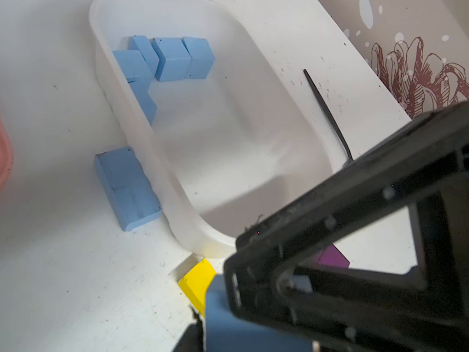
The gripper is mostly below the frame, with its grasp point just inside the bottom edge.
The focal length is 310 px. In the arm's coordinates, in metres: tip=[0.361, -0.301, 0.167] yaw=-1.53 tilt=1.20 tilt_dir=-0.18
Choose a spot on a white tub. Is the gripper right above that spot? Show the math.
White tub: at (231, 156)
Going straight down, the gripper lands at: (262, 334)
Error right in the picture: about 0.044 m, ignoring height (the point only appears left of the landing spot because of the viewpoint)
Error up in the picture: about 0.186 m
Picture right, in the arm's axes = (cos(yaw), sin(yaw)) = (cos(-1.53), sin(-1.53)) = (0.041, -0.999)
Picture up, in the arm's axes = (-sin(yaw), cos(yaw)) = (0.999, 0.041)
Move = error right * picture right + error up * picture up = 0.044 * (0.041, -0.999) + 0.186 * (0.999, 0.041) = (0.188, -0.036) m
Target = tip + move = (0.361, -0.301) + (0.188, -0.036) = (0.549, -0.337) m
Distance to move = sqrt(0.188^2 + (-0.036)^2) = 0.191 m
Lined up (within 0.02 m)? 0.191 >= 0.02, so no
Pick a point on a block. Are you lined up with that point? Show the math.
Block: at (131, 196)
Going straight down, the gripper lands at: (262, 334)
Error right in the picture: about -0.042 m
Error up in the picture: about 0.111 m
Picture right, in the arm's axes = (cos(yaw), sin(yaw)) = (cos(-1.53), sin(-1.53)) = (0.041, -0.999)
Picture up, in the arm's axes = (-sin(yaw), cos(yaw)) = (0.999, 0.041)
Move = error right * picture right + error up * picture up = -0.042 * (0.041, -0.999) + 0.111 * (0.999, 0.041) = (0.109, 0.047) m
Target = tip + move = (0.361, -0.301) + (0.109, 0.047) = (0.470, -0.254) m
Distance to move = sqrt(0.109^2 + 0.047^2) = 0.119 m
Lined up (within 0.02 m)? 0.119 >= 0.02, so no
